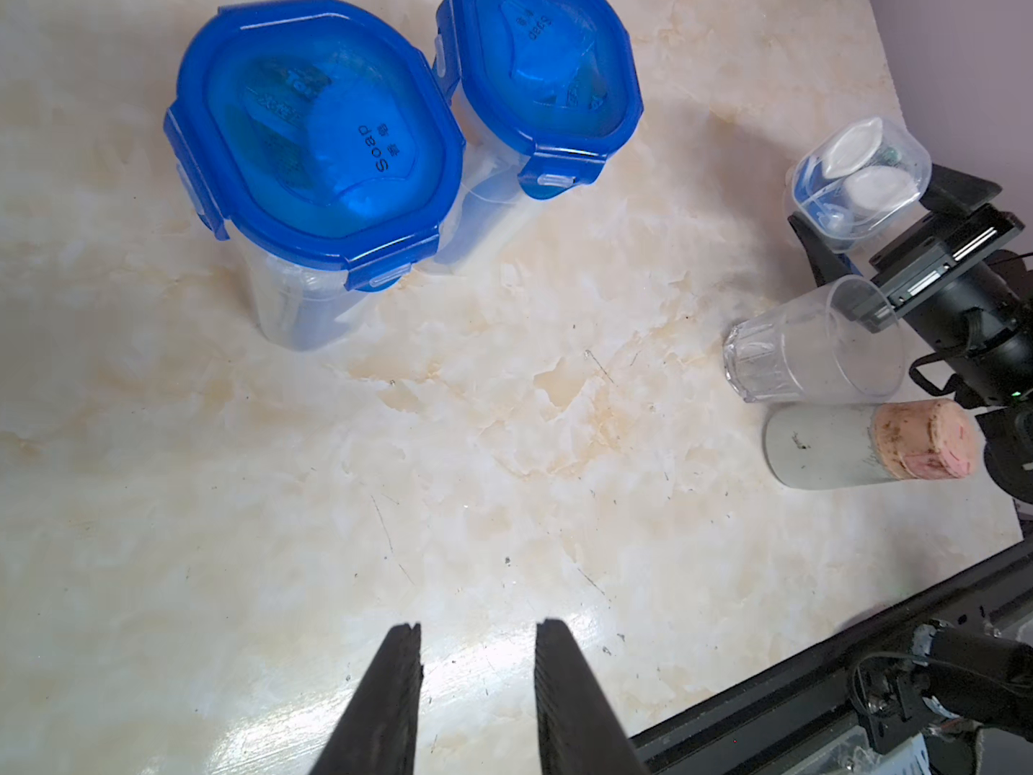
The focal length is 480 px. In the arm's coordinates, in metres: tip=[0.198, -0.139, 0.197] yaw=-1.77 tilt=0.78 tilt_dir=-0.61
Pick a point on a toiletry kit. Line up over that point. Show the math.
Toiletry kit: at (853, 152)
Going straight down, the gripper lands at: (349, 557)
Gap right in the picture ≈ 0.294 m
Gap up in the picture ≈ 0.232 m
Picture right, in the arm's axes = (cos(yaw), sin(yaw)) = (cos(-1.77), sin(-1.77)) = (-0.198, -0.980)
Picture up, in the arm's axes = (-sin(yaw), cos(yaw)) = (0.980, -0.198)
Move = gap right × picture right + gap up × picture up = 0.294 × (-0.198, -0.980) + 0.232 × (0.980, -0.198) = (0.169, -0.334) m
Goal = tip + move = (0.198, -0.139) + (0.169, -0.334) = (0.367, -0.473) m
Distance to move = √(0.169² + (-0.334)²) = 0.374 m
Lined up already (within 0.02 m)? 0.374 ≥ 0.02, so no
